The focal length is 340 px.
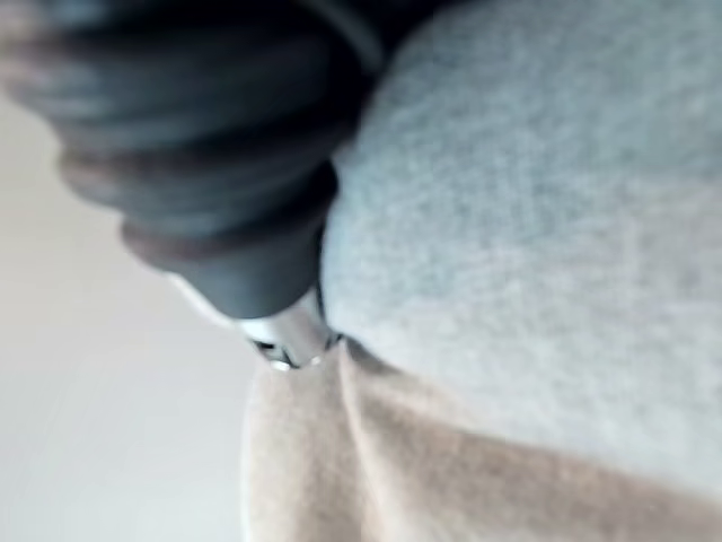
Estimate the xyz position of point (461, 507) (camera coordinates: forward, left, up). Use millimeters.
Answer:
(76, -25, -50)

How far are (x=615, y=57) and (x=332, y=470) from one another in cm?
11.0

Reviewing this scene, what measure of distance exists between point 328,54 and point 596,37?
4.3cm

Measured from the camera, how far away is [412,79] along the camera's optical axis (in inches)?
2.51

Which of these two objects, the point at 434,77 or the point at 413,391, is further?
the point at 413,391

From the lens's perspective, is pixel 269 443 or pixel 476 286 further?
pixel 269 443

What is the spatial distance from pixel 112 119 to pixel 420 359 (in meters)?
0.07

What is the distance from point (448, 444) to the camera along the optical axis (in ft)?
0.26

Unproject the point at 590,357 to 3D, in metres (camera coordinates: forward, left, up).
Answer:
(0.060, -0.042, -0.013)

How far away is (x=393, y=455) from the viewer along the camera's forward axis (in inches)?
3.36

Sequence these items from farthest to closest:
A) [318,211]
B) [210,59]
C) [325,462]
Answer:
[325,462], [318,211], [210,59]

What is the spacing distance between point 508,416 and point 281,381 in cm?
6.2

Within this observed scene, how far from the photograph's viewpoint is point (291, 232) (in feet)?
0.23

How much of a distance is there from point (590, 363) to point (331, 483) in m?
0.08

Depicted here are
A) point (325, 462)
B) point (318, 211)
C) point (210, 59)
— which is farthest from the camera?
point (325, 462)

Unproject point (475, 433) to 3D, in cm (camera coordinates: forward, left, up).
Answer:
(7.8, -2.8, -3.4)

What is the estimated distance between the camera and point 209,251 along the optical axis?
6.9 centimetres

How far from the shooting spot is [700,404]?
52 mm

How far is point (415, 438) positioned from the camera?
0.08m

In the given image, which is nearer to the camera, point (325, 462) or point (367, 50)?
point (367, 50)

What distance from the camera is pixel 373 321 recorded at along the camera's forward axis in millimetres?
80

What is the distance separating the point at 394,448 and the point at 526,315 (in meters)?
0.05

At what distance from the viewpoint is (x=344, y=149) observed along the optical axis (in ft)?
0.24
